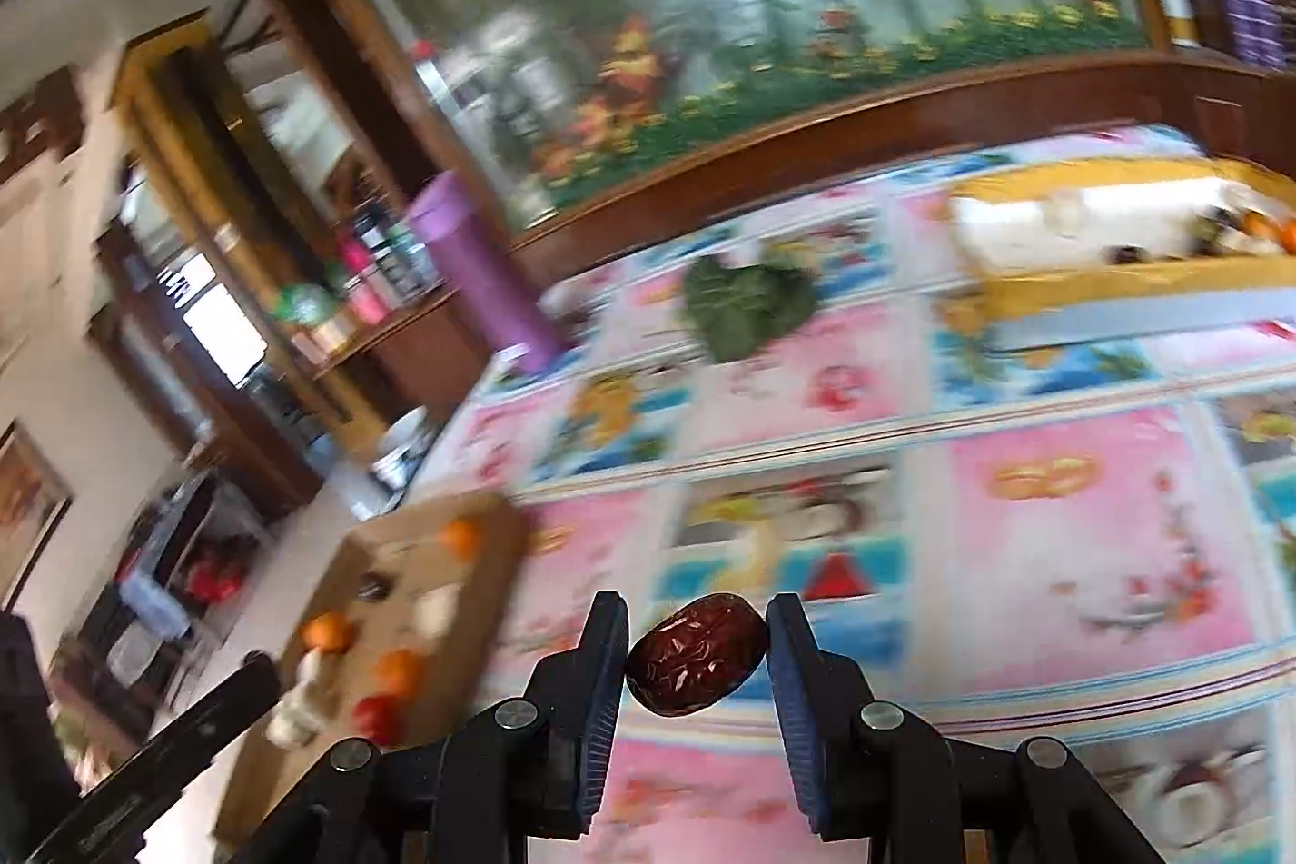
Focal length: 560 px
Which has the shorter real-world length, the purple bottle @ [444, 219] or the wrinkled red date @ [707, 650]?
The wrinkled red date
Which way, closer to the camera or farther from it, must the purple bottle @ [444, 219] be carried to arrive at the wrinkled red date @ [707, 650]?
Closer
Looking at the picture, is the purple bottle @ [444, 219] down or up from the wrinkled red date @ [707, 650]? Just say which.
Up
